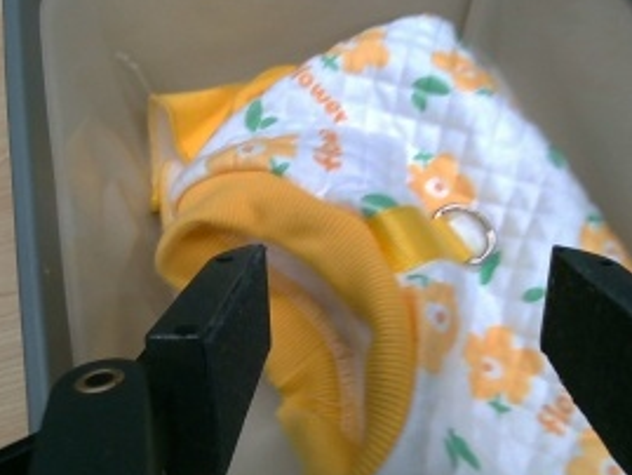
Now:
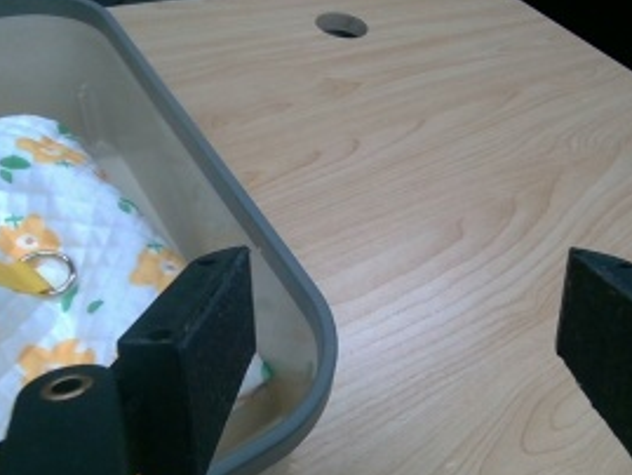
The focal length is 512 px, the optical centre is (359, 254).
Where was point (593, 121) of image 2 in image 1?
out of view
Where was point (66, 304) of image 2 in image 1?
[486, 277]
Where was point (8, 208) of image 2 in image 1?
[415, 140]
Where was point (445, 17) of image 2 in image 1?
out of view
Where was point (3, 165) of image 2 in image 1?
[417, 88]
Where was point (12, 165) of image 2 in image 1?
[428, 89]
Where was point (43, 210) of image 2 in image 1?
[459, 151]
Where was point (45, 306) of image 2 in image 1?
[470, 280]
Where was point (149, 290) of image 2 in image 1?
hidden
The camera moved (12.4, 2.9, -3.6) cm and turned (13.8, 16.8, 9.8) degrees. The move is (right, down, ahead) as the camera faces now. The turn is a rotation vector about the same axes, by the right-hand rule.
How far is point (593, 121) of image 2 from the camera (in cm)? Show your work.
Same point in image 1: out of view, so can't triangulate
Depth ~ 44.4 cm
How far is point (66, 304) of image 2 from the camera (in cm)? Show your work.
Same point in image 1: (486, 277)
Lens distortion: small
With the camera's turn undone = (486, 277) rotated by (-13.8, -16.8, -9.8) degrees = (348, 392)
Parallax in x = 348 - 66 = 282 px
Pixels from centre = 348 - 359 = -11 px
Depth = (focal length * move right - pixels from centre * move ahead) / parallax = (512 * 12.4 - (-11) * (-3.6)) / 282 = (6348.8 - 39.6) / 282 = 6309.2 / 282 = 22.4 cm
